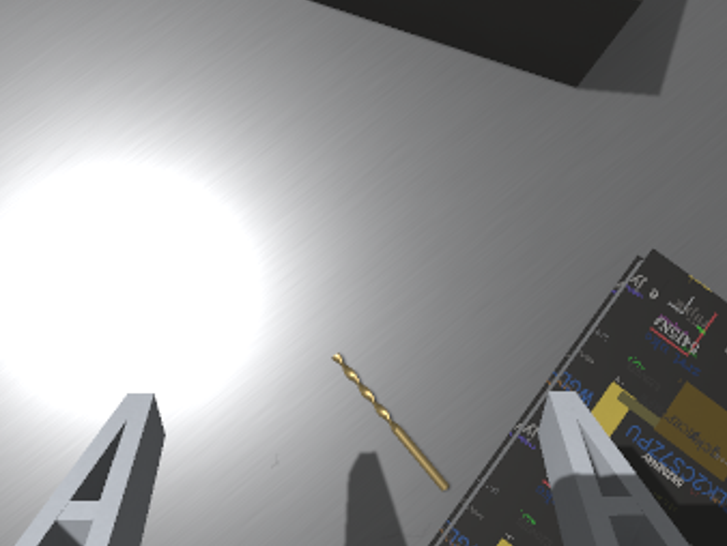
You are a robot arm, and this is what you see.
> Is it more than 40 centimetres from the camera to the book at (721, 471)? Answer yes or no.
No.
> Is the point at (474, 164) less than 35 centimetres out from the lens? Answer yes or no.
Yes.
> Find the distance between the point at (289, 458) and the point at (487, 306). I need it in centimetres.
Straight-line distance, the point at (289, 458) to the point at (487, 306): 8.9 centimetres.
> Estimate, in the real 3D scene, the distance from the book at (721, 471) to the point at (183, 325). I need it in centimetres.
The segment joining the book at (721, 471) and the point at (183, 325) has a length of 19.1 centimetres.
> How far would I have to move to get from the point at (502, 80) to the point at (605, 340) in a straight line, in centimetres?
The vector from the point at (502, 80) to the point at (605, 340) has a length of 10.5 centimetres.
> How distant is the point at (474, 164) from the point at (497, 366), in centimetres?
Measured point to point, the point at (497, 366) and the point at (474, 164) are 7.5 centimetres apart.
